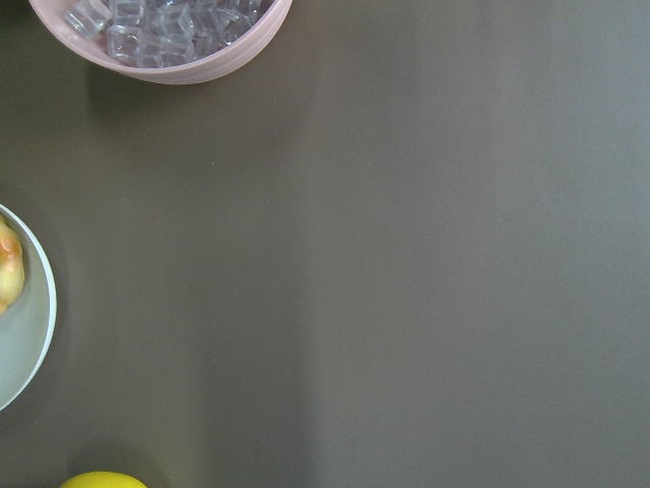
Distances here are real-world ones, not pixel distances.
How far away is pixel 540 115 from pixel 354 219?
17.0 cm

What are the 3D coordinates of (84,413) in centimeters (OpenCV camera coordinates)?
(-20.4, 14.4, 39.6)

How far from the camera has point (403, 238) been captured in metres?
0.381

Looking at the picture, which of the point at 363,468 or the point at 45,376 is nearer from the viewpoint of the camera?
the point at 363,468

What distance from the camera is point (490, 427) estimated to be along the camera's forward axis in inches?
14.50

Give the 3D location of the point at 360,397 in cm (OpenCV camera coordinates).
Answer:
(2.7, 12.4, 37.8)

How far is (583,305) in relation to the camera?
0.367 meters

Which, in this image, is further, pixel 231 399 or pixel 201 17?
pixel 231 399

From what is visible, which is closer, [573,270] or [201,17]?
[201,17]

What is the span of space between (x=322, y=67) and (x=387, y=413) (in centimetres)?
28.8

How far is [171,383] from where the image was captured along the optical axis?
0.391 meters

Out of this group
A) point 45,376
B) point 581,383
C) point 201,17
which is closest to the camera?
point 201,17

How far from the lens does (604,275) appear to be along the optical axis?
1.204ft

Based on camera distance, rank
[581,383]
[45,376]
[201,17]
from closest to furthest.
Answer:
[201,17] → [581,383] → [45,376]

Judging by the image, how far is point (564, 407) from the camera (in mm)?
365

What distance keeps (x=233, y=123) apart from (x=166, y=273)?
0.139 metres

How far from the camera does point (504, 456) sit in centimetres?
36.6

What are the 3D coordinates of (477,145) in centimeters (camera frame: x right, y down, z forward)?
(12.2, -7.8, 37.9)

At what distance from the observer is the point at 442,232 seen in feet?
1.241

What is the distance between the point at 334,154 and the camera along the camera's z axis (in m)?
0.388

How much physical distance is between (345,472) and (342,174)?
0.788 ft

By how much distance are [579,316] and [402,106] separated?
0.715 feet

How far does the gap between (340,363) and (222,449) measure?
0.120 meters
